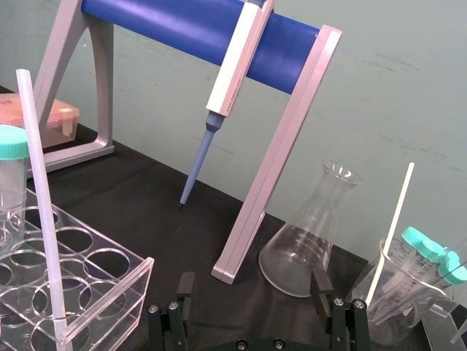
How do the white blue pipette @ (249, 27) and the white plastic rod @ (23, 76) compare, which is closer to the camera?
white plastic rod
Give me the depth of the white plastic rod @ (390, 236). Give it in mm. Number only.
321
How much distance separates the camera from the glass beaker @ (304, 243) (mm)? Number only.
315
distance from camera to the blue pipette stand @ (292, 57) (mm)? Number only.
284
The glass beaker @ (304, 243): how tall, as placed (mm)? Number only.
149
